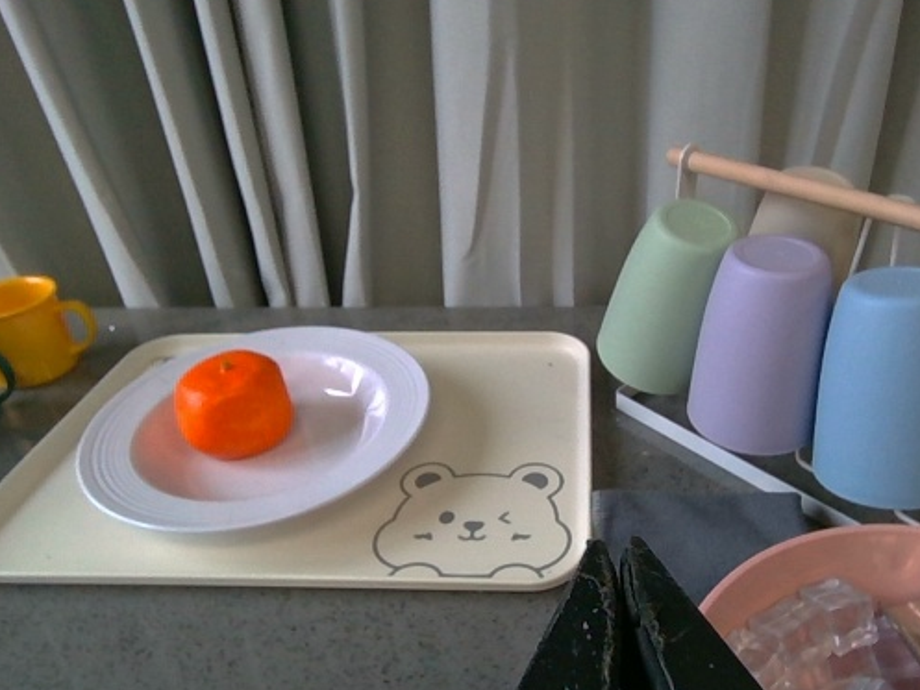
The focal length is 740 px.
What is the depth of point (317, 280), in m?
0.67
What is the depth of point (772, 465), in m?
0.47
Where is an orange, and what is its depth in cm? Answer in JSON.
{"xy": [234, 409], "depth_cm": 46.3}
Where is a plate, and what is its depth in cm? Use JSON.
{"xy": [358, 387], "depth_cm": 54.8}
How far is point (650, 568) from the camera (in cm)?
9.1
